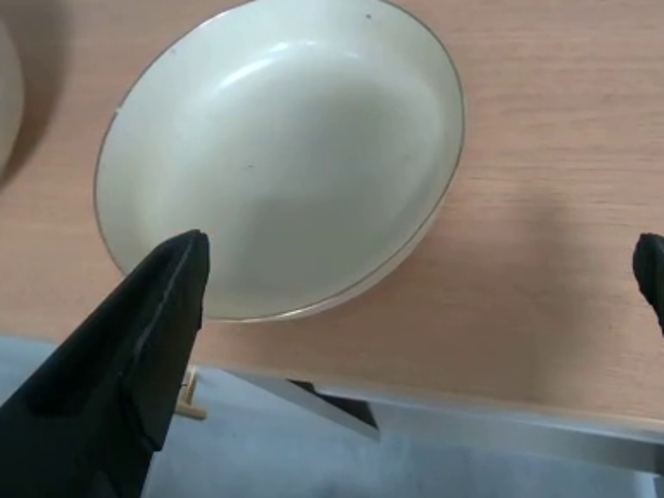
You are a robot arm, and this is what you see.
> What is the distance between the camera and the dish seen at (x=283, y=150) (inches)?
about 9.5 inches
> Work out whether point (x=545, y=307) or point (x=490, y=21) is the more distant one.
point (x=490, y=21)
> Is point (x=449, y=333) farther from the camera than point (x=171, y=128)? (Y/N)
N
